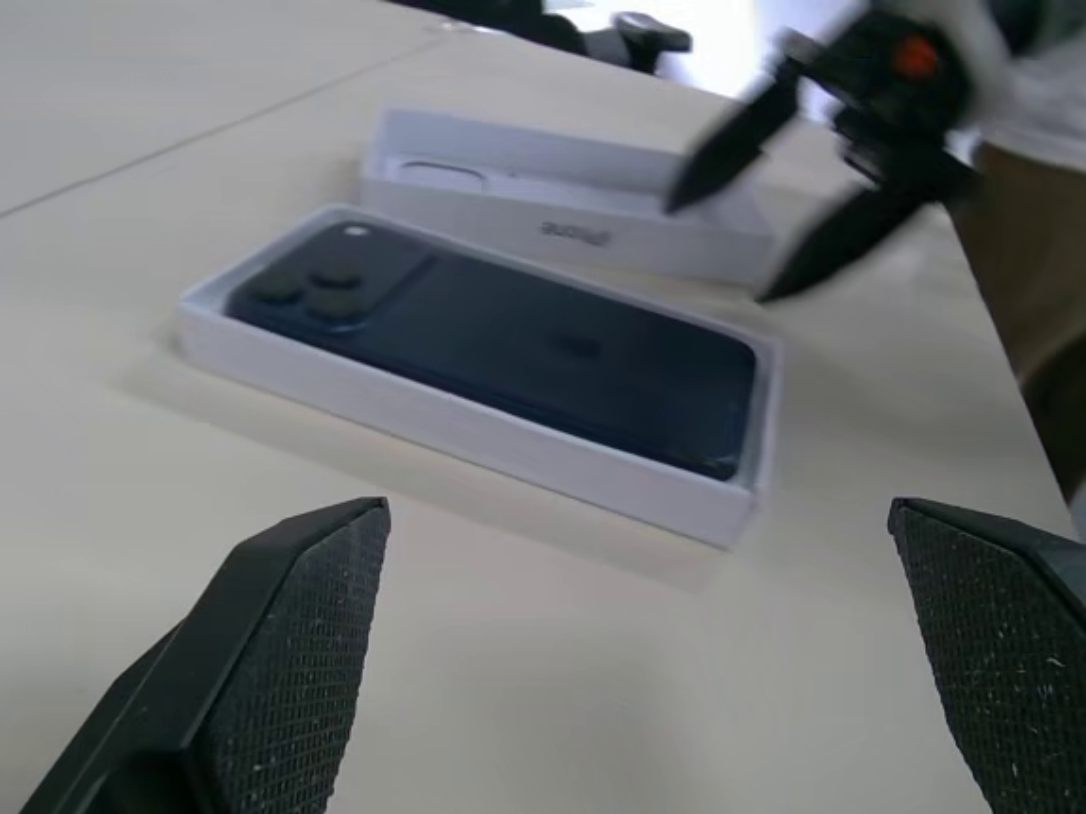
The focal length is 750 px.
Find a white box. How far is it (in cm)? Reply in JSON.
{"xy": [705, 508], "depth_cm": 19.8}
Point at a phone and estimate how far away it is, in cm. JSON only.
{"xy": [582, 363], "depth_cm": 22.2}
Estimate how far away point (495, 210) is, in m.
0.315
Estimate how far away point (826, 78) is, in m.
0.257
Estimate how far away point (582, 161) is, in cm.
38.7
